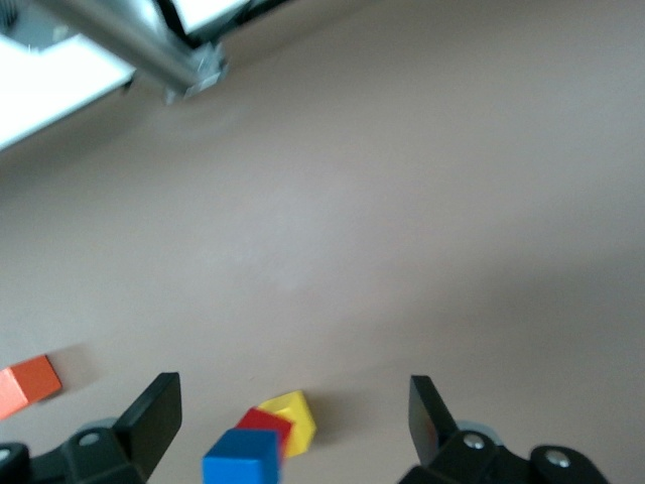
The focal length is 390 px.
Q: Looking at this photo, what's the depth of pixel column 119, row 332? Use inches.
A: I'd say 19.1 in.
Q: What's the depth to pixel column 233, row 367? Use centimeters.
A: Around 45.7 cm.
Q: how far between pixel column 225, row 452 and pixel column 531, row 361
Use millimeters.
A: Around 308 mm.
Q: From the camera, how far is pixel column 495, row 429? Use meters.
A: Maybe 0.405 m.
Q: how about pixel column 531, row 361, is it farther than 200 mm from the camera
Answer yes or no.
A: yes
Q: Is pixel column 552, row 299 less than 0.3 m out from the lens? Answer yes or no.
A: no
